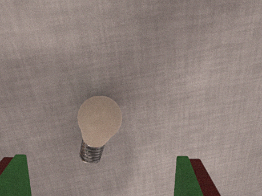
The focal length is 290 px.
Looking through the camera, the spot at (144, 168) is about 21 cm away.
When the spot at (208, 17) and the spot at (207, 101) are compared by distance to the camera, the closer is the spot at (208, 17).
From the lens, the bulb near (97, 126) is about 15 cm away.
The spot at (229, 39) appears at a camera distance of 17 cm.
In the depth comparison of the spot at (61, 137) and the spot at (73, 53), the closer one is the spot at (73, 53).
